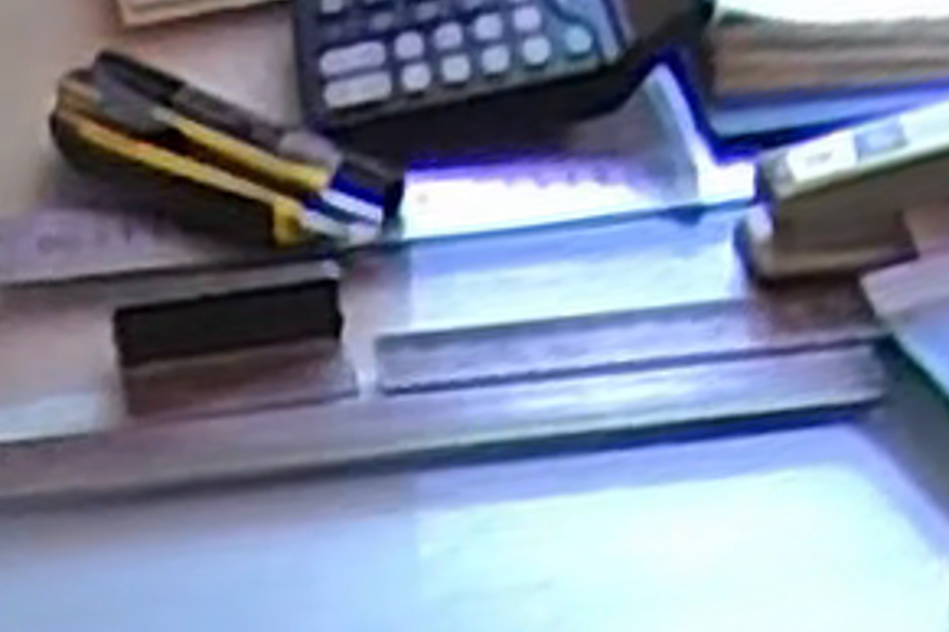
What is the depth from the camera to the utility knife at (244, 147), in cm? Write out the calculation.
Edges: (56, 85), (388, 229)
Physical span parallel to the image plane ≈ 12.5 cm
Span in pixels = √((388 - 56)² + (229 - 85)²) = 362 px
Focal length ≈ 2210 px
Distance from the camera = focal length · physical span / span in pixels = 2210 · 12.5 / 362 = 76.3 cm
